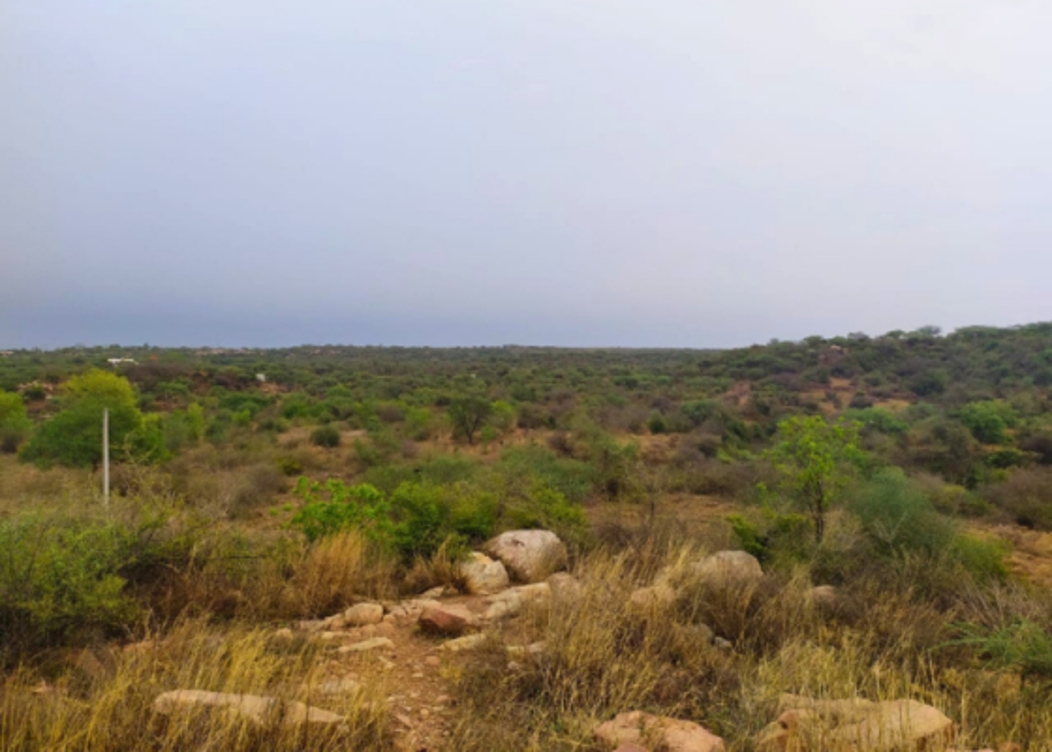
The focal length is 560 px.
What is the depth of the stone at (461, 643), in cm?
423.4
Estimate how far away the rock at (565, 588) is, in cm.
463.7
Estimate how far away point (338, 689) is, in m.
3.184
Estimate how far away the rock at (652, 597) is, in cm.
450.8
